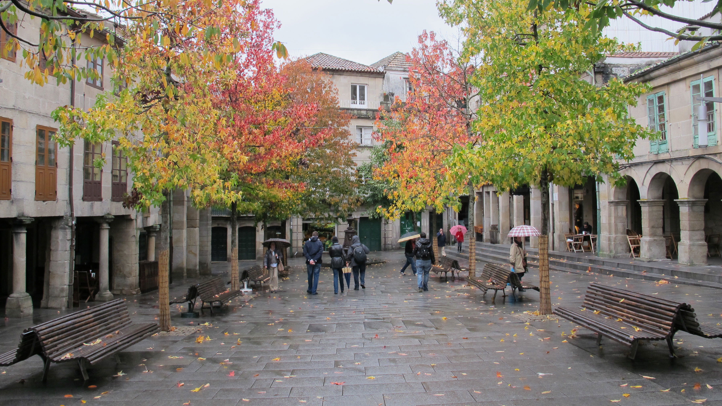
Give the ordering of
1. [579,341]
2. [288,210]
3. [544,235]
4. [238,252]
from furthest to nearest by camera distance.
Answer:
1. [238,252]
2. [288,210]
3. [544,235]
4. [579,341]

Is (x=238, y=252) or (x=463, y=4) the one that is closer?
(x=463, y=4)

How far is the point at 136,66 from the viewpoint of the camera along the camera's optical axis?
10.4 meters

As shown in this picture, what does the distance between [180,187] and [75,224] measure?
7012mm

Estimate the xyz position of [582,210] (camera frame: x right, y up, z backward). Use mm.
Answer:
(12307, -412, -27996)

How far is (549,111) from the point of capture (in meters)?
10.3

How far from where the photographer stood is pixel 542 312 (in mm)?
10160

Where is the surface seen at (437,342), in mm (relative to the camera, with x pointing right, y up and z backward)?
(1252, -2277, -8235)

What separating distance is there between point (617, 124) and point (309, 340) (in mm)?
8224

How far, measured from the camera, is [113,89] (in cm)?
1298

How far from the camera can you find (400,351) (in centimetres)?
773

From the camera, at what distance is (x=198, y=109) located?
10.1 meters

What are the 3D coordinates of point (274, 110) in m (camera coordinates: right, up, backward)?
(-3.18, 3.39, -18.56)

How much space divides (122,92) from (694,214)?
18439mm

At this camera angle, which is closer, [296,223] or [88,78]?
[88,78]

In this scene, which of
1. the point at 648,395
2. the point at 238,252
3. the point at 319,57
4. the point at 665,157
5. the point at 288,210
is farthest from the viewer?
the point at 319,57

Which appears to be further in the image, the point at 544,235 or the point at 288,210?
the point at 288,210

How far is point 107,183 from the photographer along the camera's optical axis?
16.1 m

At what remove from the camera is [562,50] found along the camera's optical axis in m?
10.1

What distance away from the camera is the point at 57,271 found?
14.1m

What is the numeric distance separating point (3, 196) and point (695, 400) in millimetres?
13998

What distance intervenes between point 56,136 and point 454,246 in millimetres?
30960

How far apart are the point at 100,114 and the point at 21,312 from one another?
6452 millimetres
